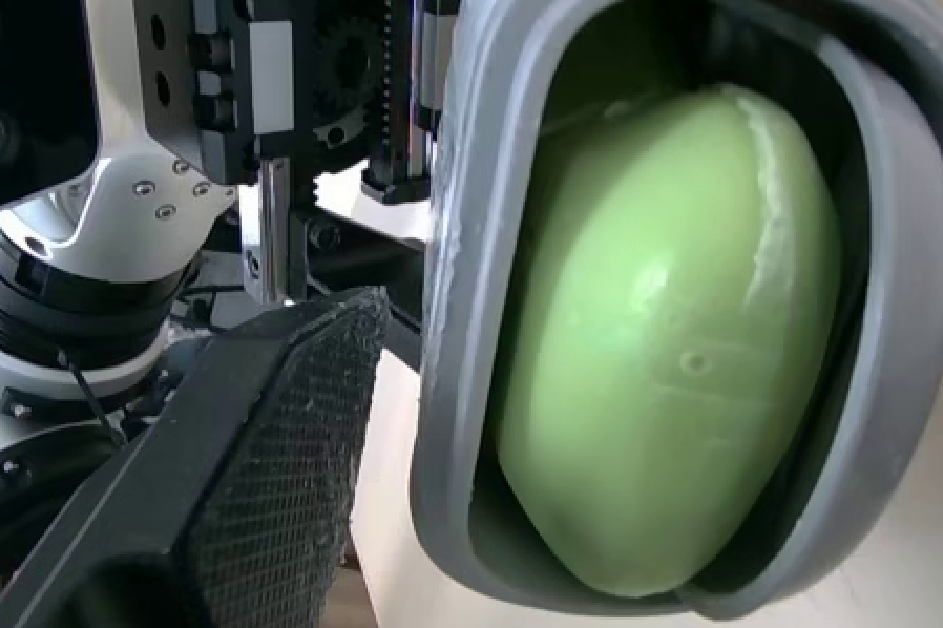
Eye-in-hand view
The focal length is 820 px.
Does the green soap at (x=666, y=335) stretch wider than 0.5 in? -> Yes.
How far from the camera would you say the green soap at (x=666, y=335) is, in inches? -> 2.5 in.
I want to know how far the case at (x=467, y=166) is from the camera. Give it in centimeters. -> 6.9 cm.
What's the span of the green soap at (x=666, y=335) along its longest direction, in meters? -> 0.047 m.
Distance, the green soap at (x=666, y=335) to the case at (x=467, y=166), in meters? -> 0.022 m.
